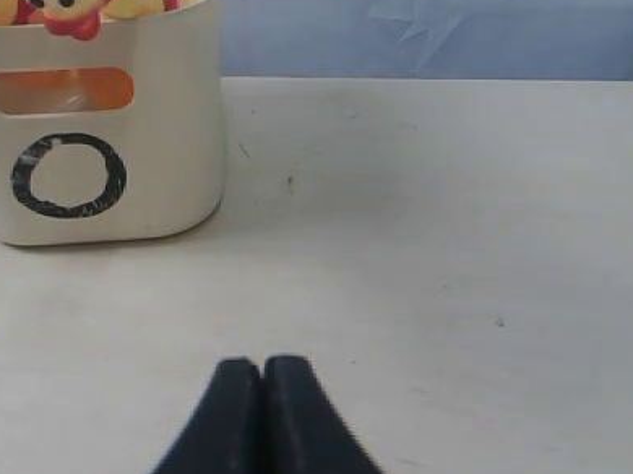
The nearer to the camera, of the point at x=83, y=388 and the point at x=198, y=112, is the point at x=83, y=388.
The depth of the point at x=460, y=411 is 0.37 metres.
The z-distance from the camera to the point at x=328, y=30 is 0.78 metres.
Looking at the point at x=375, y=158 and the point at x=473, y=255, the one further back is the point at x=375, y=158.
